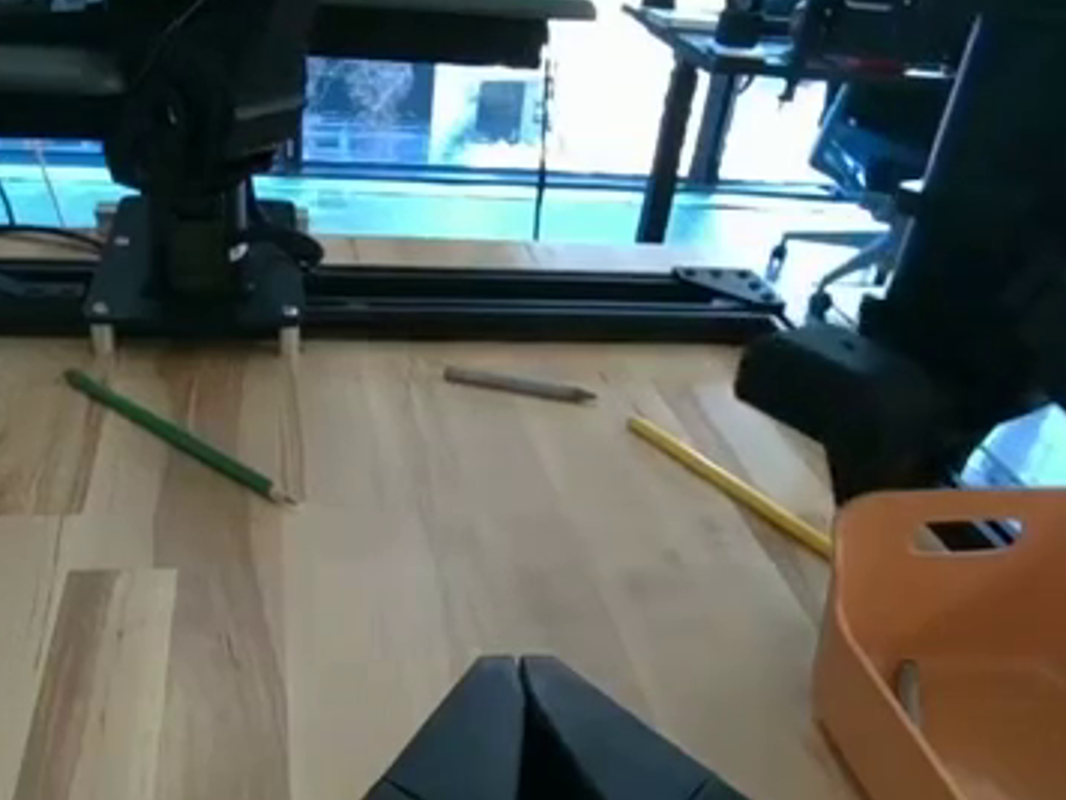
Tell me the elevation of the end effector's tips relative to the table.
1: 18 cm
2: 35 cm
1
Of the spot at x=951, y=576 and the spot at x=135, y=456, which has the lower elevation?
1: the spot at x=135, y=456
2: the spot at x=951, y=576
1
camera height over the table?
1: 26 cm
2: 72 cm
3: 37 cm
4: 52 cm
1
